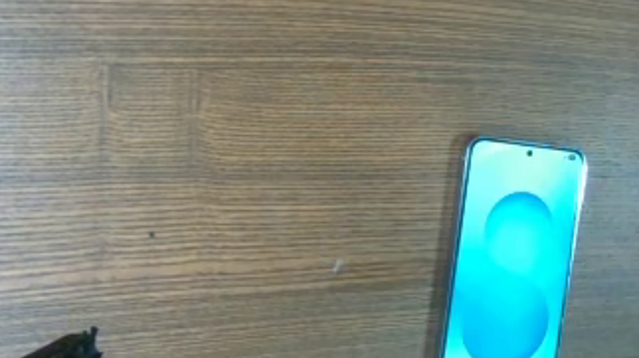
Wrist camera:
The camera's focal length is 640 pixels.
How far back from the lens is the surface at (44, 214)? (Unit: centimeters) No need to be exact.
~29 centimeters.
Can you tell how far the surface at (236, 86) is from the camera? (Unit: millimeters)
~299 millimeters.
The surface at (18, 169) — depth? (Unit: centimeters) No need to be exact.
~29 centimeters.
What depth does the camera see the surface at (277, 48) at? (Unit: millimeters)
~300 millimeters.
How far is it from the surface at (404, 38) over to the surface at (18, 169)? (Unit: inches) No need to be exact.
~7 inches.
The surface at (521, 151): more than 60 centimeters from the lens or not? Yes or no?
No.
